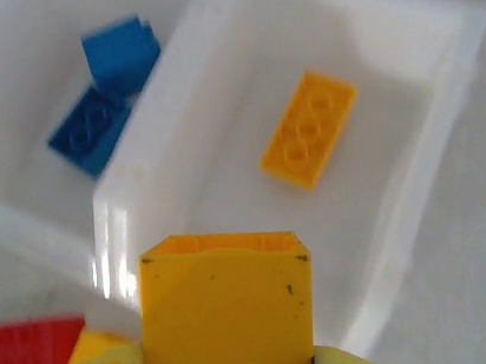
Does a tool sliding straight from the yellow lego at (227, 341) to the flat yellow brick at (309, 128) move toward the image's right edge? Yes.
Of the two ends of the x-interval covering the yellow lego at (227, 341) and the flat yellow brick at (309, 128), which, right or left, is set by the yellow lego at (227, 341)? Left.
